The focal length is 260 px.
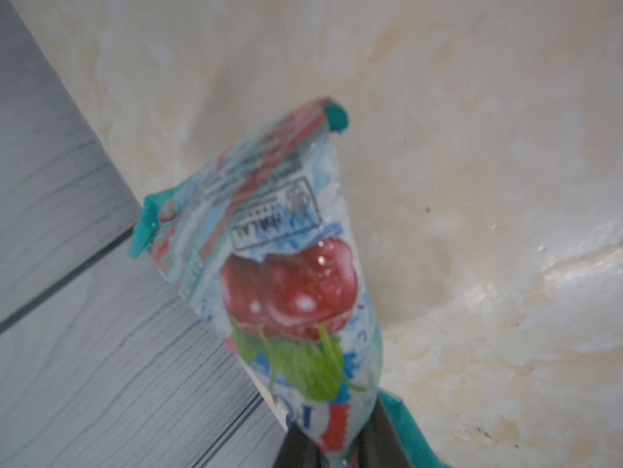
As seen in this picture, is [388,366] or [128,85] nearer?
[388,366]

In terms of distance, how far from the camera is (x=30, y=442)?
0.663 feet

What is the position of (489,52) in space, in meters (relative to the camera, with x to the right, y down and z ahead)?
(0.072, -0.069, 0.104)

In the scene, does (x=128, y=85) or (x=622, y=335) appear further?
(x=128, y=85)

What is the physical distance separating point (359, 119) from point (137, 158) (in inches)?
7.30

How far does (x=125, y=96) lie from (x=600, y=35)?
26.5cm

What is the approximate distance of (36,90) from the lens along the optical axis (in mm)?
275

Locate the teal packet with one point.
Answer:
[288, 251]

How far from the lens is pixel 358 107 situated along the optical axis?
134mm

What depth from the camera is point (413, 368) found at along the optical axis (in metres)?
0.167

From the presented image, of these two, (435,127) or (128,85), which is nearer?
(435,127)

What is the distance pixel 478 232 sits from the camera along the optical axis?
4.91 inches

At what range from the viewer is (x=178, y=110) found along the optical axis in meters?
0.188

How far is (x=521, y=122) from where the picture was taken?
4.15 inches

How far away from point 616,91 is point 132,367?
0.365m

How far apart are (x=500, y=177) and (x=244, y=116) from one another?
143mm

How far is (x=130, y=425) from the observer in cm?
24.1

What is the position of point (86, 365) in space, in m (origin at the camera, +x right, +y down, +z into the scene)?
(-0.191, 0.105, 0.232)
